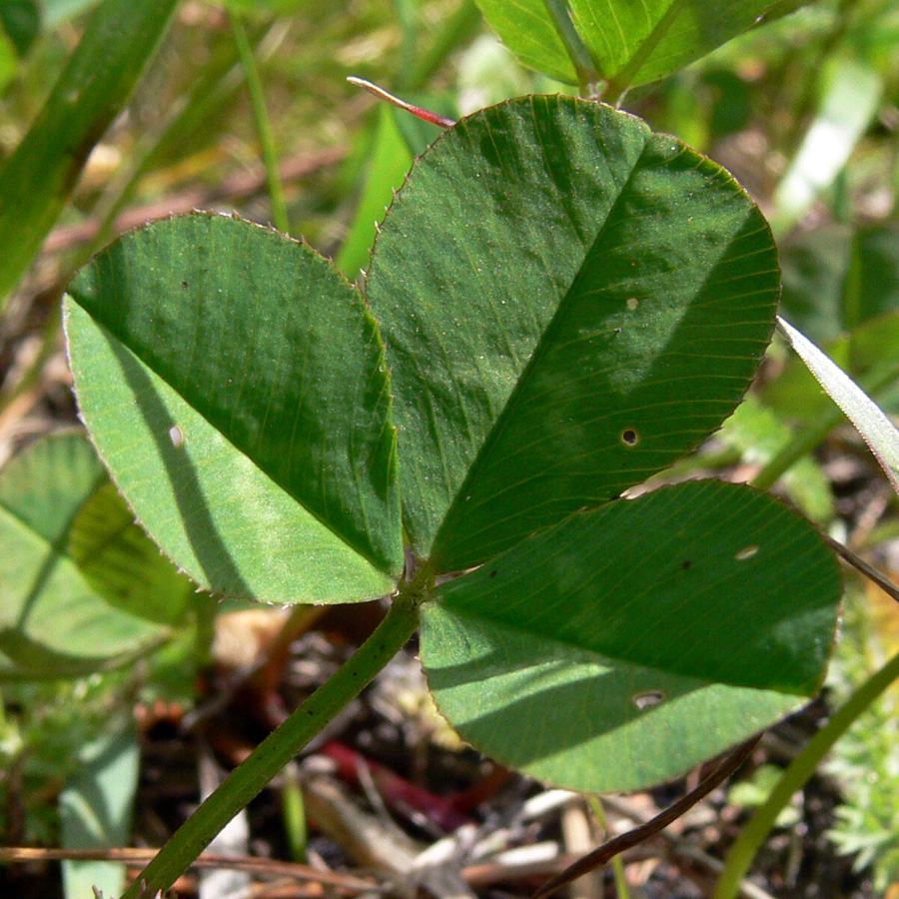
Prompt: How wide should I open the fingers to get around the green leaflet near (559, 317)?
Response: around 0.6in

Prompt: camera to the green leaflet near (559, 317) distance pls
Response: around 2.4in

